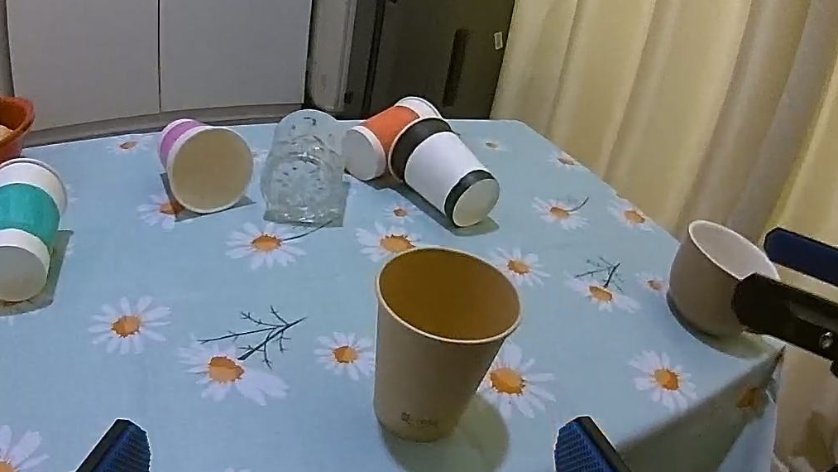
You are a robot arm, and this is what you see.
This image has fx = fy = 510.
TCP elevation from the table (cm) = 12.2
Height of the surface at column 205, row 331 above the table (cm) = 0.0
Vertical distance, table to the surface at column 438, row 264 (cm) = 8.0
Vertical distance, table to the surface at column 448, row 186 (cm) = 3.8
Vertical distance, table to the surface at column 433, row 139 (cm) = 6.2
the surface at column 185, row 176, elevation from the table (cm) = 3.7
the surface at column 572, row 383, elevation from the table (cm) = 0.0
